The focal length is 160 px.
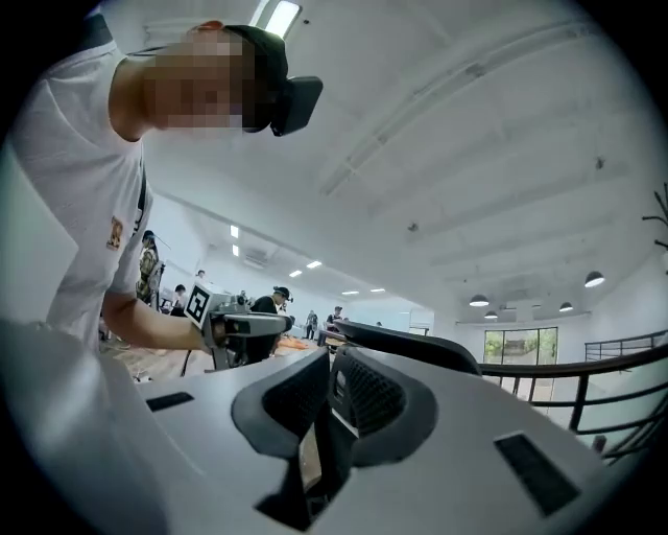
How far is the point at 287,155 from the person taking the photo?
247.2cm

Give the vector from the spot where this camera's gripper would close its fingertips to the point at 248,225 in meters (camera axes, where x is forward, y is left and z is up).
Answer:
(2.358, 1.503, 0.811)

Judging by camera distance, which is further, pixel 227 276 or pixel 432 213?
pixel 227 276

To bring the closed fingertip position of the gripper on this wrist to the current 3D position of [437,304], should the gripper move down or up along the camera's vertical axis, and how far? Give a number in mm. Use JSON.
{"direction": "down", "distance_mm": 1221}

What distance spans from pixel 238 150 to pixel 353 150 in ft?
7.38

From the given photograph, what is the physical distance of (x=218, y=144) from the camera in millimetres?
2157

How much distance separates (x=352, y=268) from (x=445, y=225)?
2508mm

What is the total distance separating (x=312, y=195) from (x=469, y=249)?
4437 mm

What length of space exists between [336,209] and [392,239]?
5.799ft

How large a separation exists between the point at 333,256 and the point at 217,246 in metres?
6.25

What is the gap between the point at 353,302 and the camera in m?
7.11

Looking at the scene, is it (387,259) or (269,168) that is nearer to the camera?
(269,168)

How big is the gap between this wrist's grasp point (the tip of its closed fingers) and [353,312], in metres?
7.03

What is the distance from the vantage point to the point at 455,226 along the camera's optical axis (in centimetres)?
322.2

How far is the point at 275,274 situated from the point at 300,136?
622.7 cm

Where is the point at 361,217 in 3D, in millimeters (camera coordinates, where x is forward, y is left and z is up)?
(3632, -599, 1223)

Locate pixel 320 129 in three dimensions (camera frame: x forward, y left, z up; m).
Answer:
(1.964, 0.241, 2.170)

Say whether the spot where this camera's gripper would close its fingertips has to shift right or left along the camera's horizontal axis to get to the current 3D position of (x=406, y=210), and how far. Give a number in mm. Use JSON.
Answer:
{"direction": "right", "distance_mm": 1581}

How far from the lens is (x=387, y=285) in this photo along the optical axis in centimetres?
393.6

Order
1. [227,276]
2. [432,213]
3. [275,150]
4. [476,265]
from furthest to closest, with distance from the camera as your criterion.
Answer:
1. [227,276]
2. [476,265]
3. [432,213]
4. [275,150]

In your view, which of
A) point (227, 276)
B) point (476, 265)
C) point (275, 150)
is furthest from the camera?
point (227, 276)

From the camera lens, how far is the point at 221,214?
2.23 m

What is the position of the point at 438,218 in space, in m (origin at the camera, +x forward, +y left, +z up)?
(3.203, -2.378, 1.168)

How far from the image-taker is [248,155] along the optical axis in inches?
96.69

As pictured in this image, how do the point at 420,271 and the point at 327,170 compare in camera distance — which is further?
the point at 420,271

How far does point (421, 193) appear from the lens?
108.96 inches

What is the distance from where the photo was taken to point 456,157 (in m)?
1.90
